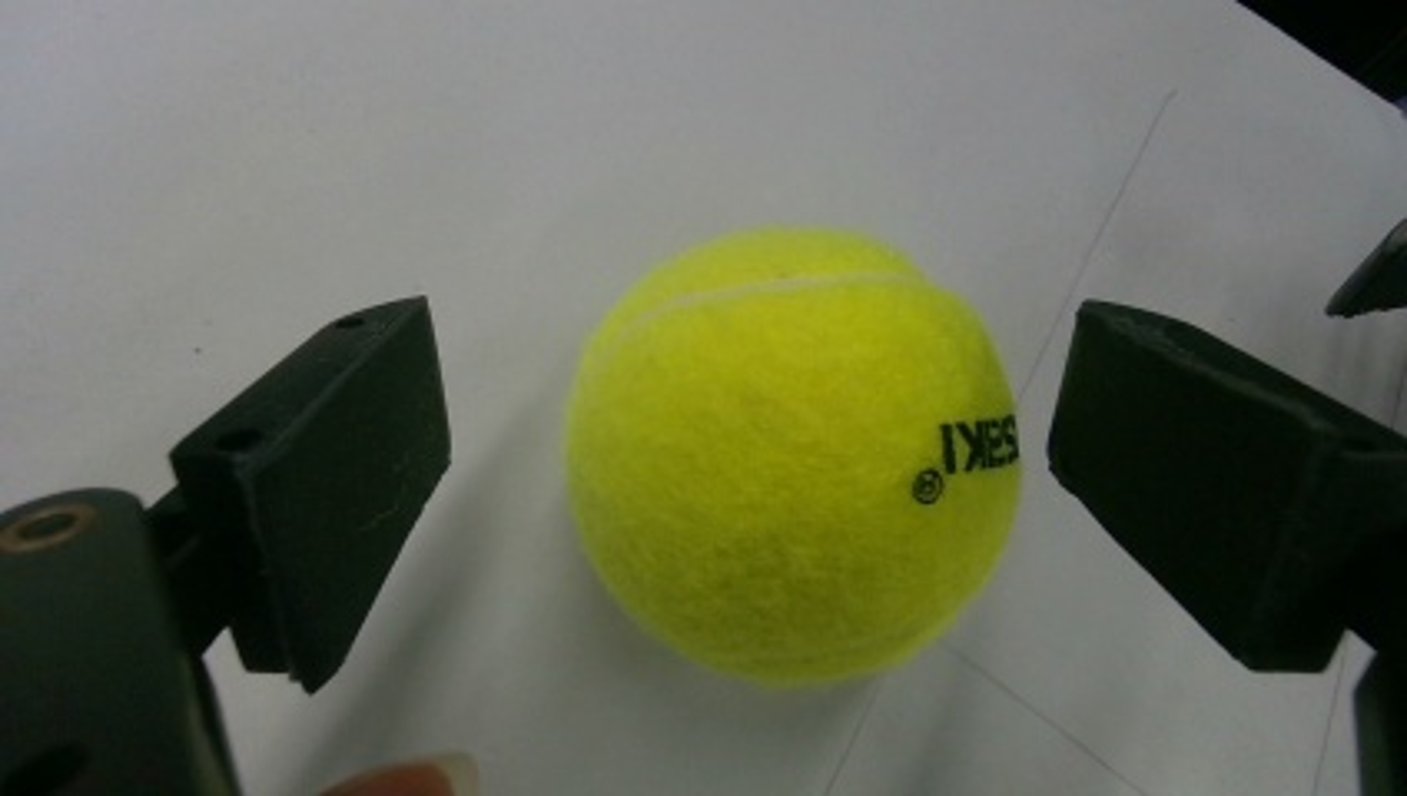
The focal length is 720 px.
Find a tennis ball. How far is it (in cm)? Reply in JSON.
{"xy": [794, 459], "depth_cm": 7.9}
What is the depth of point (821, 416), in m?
0.079
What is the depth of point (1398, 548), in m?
0.061
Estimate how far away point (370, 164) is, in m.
0.145
